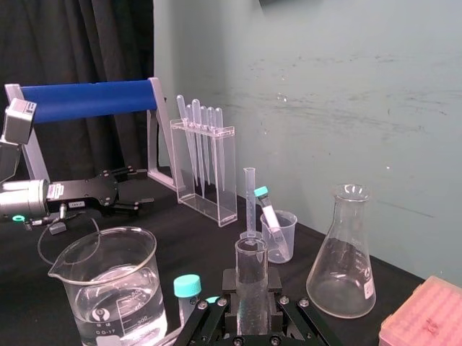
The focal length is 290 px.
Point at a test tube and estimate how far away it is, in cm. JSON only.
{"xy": [253, 256], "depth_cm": 14.6}
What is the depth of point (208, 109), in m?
0.526
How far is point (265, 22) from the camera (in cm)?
84.3
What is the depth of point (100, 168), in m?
1.111
